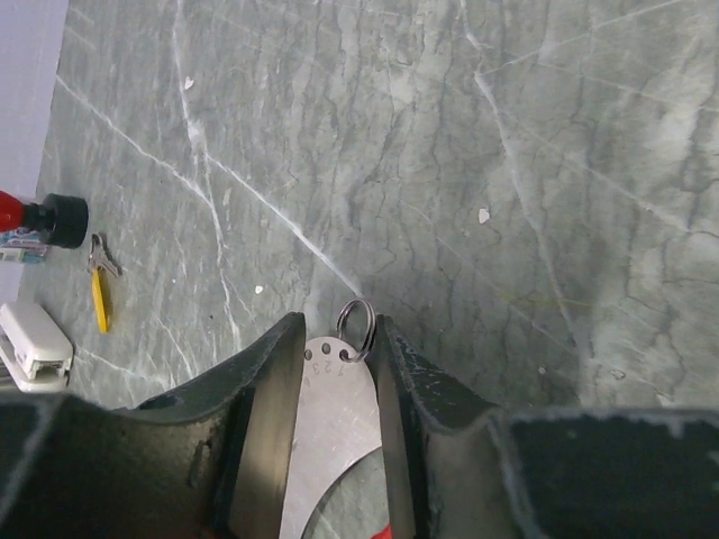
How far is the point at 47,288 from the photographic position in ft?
1.235

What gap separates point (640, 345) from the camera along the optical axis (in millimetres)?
106

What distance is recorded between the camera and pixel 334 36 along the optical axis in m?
0.182

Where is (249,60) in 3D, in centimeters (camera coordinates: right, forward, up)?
(-5.4, 21.8, 10.6)

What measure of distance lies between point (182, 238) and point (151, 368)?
0.079 m

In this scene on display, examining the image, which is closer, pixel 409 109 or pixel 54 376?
pixel 409 109

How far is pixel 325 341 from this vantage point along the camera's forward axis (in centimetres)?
17.0

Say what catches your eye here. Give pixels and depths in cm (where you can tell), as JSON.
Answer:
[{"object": "small split ring", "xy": [355, 328]}, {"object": "marbled table", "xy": [506, 167], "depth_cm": 13.1}]

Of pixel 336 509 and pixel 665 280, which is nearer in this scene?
pixel 665 280

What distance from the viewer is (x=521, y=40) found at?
0.431ft

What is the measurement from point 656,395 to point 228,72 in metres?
0.231

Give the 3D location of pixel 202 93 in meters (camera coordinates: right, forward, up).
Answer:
(-0.087, 0.244, 0.100)

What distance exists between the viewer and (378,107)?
0.164 meters

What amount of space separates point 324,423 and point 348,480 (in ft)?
0.072

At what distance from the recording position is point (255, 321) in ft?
0.651

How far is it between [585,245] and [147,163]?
26.0cm

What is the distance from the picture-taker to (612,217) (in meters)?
0.112

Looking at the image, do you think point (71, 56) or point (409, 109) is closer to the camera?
point (409, 109)
